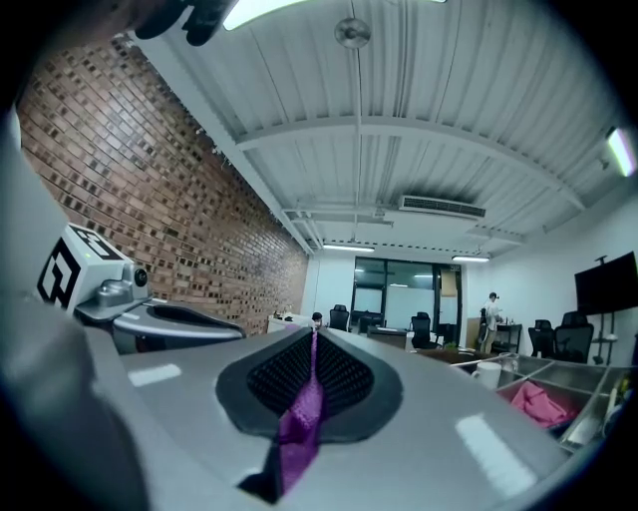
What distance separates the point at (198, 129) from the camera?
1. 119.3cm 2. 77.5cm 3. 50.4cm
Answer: 1.
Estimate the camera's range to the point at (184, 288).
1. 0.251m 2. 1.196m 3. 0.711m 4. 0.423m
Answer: 2.
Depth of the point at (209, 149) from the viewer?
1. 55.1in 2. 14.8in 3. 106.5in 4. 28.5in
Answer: 1.
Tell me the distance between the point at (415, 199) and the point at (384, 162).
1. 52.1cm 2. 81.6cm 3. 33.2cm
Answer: 2.
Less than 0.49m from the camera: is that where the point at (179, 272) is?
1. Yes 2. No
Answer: 2.
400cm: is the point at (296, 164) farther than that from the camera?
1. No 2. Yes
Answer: 1.
